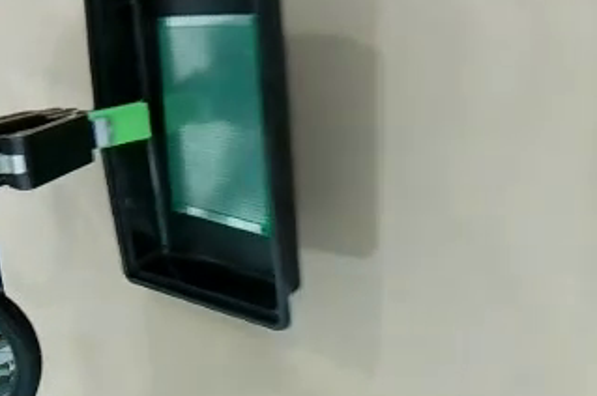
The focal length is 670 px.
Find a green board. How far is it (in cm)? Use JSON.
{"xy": [206, 49], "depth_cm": 34.8}
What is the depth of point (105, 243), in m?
0.511
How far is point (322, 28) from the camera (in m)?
0.344
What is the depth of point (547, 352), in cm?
32.2
